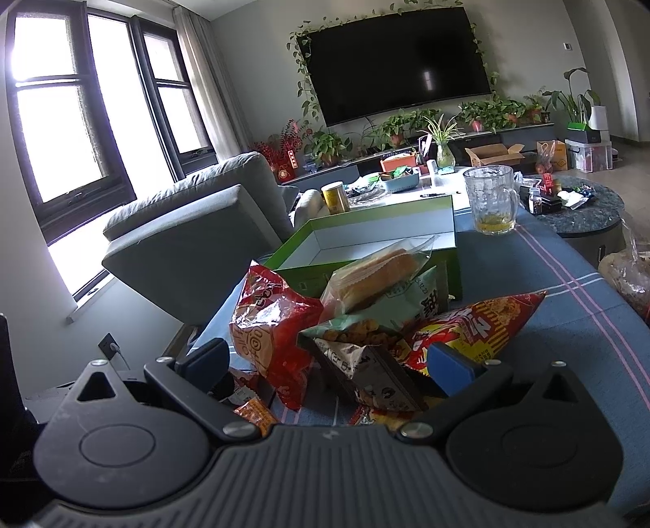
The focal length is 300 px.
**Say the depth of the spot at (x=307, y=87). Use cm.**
231.5 cm

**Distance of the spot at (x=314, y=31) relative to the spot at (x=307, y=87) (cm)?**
55.4 cm

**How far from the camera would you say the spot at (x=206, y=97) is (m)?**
2.048 m

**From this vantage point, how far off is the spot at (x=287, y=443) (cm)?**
5.2 cm

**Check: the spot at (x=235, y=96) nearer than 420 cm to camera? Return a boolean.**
true

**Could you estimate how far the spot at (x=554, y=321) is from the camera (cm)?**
24.0 cm

